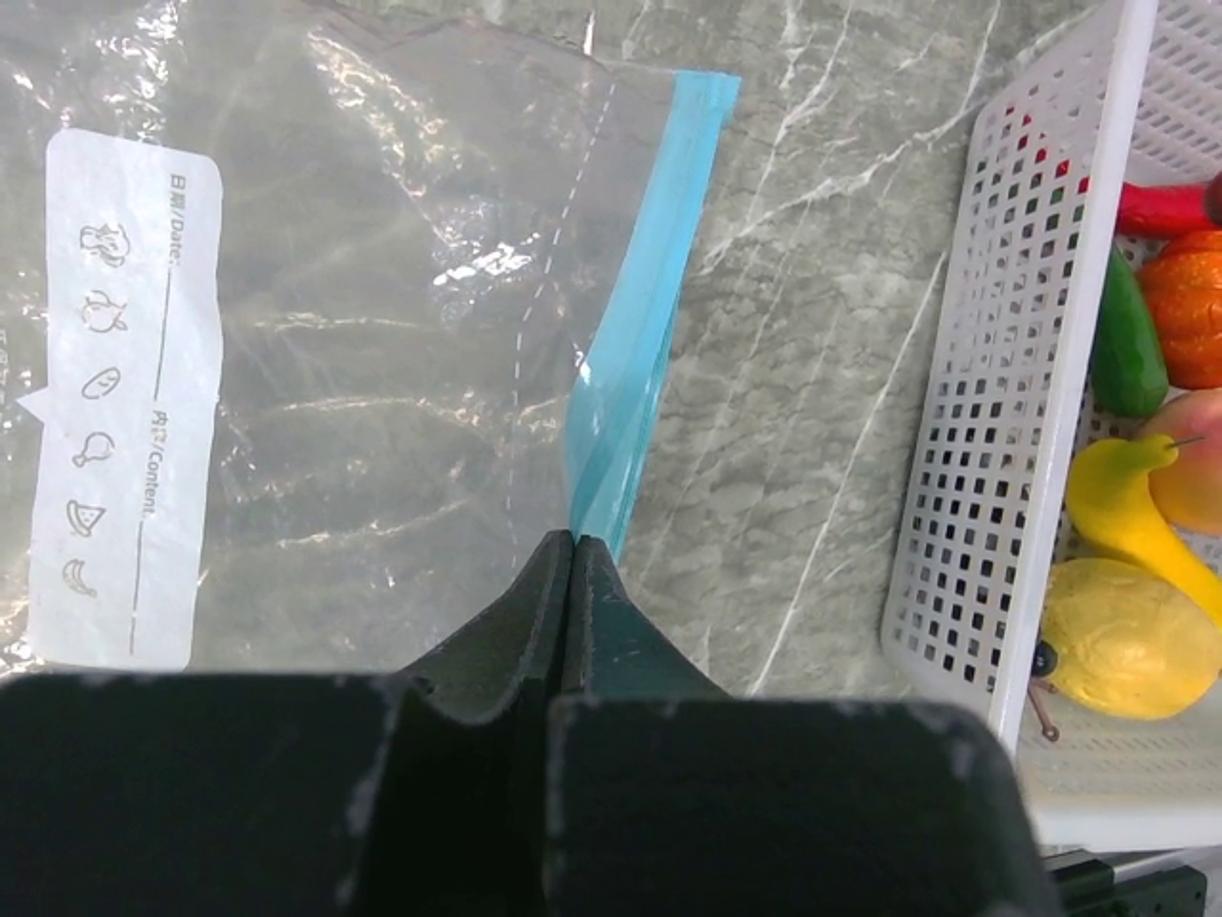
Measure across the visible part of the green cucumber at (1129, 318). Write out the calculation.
Physical size ≈ 7.7 cm
Opposite edges: (1129, 264), (1129, 415)
Size in pixels = 415 - 264 = 151 px
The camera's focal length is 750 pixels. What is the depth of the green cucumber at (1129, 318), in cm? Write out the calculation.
Distance from the camera = focal length × physical size / size in pixels = 750 × 7.7 / 151 = 38.2 cm
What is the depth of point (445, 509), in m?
0.283
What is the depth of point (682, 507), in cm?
32.2
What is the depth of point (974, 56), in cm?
36.0
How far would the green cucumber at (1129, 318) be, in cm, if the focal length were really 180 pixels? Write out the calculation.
Distance from the camera = focal length × physical size / size in pixels = 180 × 7.7 / 151 = 9.2 cm
